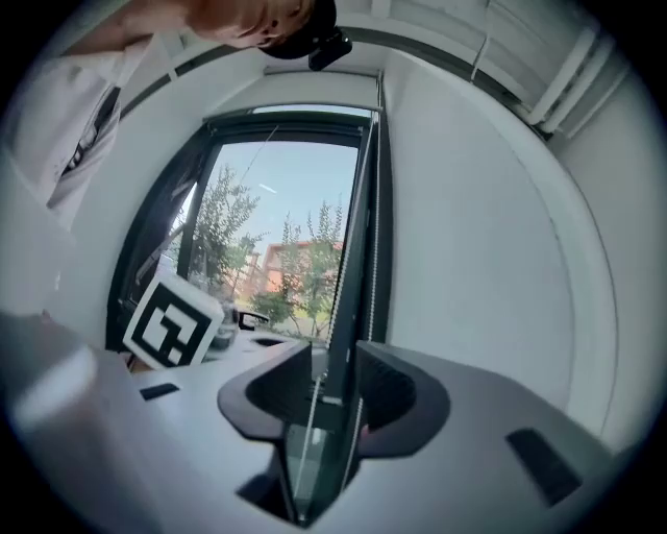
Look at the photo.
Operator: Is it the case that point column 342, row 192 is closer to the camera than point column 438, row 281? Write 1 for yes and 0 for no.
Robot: 0
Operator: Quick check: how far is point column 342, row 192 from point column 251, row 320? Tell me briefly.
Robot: 541 millimeters
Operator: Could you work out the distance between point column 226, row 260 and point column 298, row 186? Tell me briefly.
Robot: 374 millimeters or so.
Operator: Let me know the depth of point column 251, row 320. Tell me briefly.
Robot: Looks like 486 millimeters.
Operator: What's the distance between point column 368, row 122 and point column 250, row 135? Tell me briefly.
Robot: Best guess: 453 millimeters.
